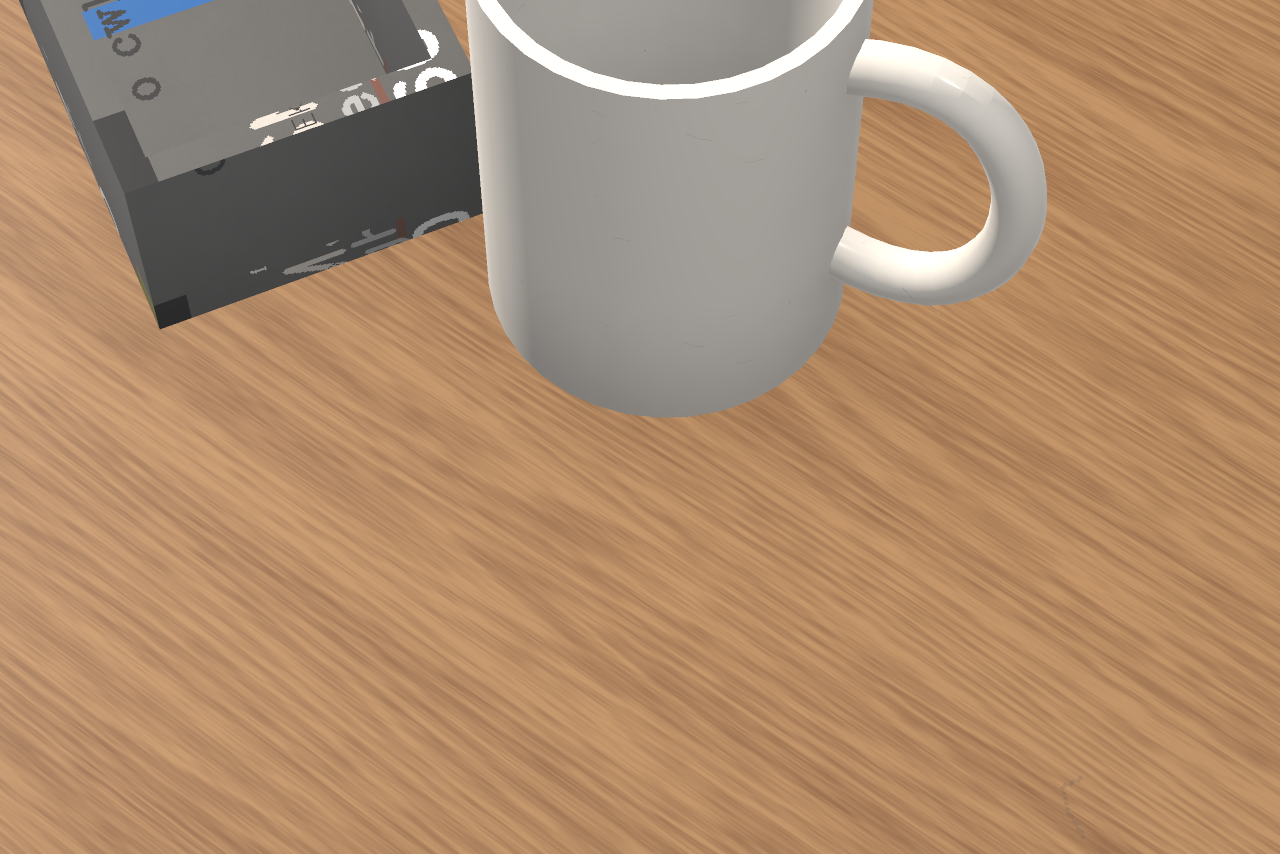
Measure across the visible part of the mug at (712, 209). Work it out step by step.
Real span ≈ 10.4 cm
Edge pixels: (483, 209), (1046, 209)
Span in pixels = 1046 − 483 = 563 px
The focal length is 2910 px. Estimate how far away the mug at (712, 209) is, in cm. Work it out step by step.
Depth = focal length × real span ÷ span in pixels = 2910 × 10.4 ÷ 563 = 53.8 cm
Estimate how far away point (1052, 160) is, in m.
0.590
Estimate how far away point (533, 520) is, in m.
0.547
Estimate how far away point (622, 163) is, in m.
0.490
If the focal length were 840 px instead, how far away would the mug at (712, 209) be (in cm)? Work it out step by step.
Depth = focal length × real span ÷ span in pixels = 840 × 10.4 ÷ 563 = 15.5 cm
